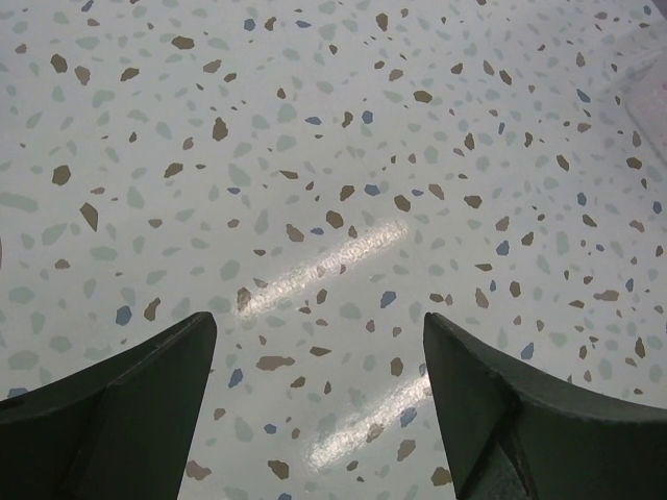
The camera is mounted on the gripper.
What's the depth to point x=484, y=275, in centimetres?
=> about 39.8 cm
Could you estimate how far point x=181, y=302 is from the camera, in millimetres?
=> about 337 mm
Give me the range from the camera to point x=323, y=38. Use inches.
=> about 17.1 in
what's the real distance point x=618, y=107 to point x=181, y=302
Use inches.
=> about 21.4 in
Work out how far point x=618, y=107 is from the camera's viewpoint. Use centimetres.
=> about 49.2 cm
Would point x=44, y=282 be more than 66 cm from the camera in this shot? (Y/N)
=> N
